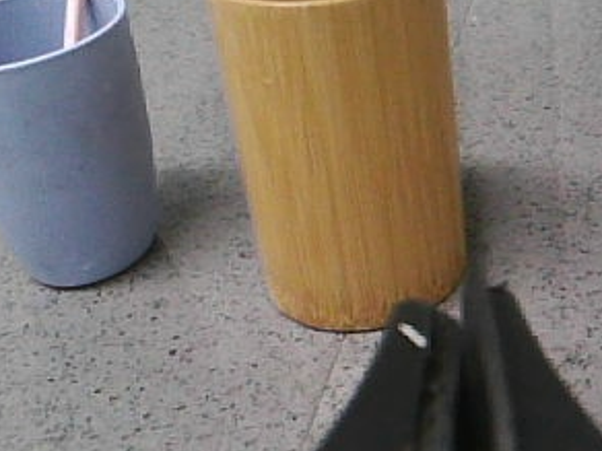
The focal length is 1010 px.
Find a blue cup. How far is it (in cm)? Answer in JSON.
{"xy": [42, 120], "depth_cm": 36.6}
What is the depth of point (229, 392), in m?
0.352
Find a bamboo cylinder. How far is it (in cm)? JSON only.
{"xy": [330, 9], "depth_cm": 32.0}
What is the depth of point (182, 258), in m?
0.423
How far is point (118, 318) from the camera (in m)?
0.393
